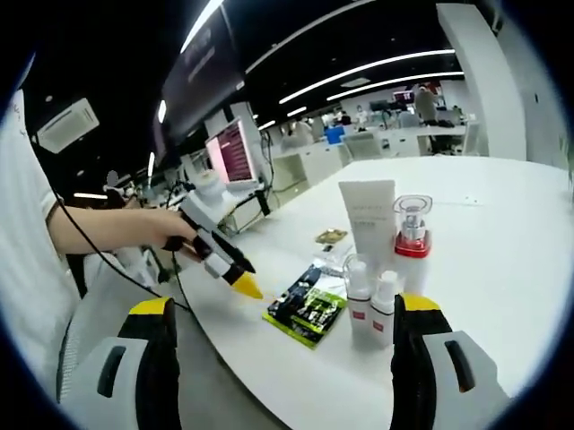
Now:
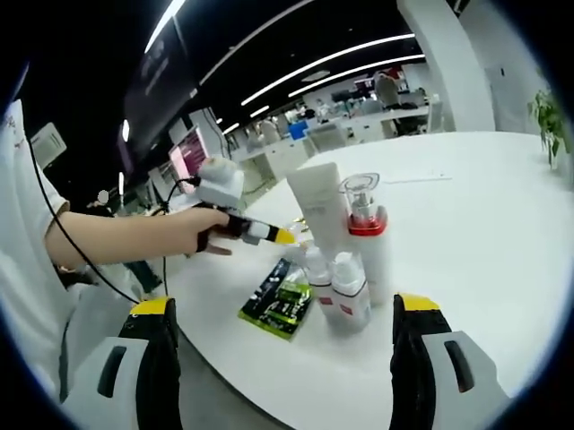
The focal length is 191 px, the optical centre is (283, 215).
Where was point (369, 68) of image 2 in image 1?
[409, 80]
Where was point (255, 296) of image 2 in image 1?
[282, 299]
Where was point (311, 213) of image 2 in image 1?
[361, 227]
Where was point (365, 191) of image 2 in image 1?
[418, 213]
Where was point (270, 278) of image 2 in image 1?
[299, 282]
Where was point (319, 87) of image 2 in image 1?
[358, 94]
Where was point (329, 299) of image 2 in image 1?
[363, 314]
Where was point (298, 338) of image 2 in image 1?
[321, 347]
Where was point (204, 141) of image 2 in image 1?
[245, 134]
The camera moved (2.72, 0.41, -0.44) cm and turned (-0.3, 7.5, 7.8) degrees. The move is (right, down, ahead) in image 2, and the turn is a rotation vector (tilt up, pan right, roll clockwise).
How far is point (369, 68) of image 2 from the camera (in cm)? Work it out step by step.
In image 1: (409, 80)
Lens distortion: too large to triangulate
Depth: about 374.0 cm
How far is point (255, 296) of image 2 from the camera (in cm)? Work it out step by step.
In image 1: (282, 299)
Lens distortion: too large to triangulate
Depth: about 31.9 cm
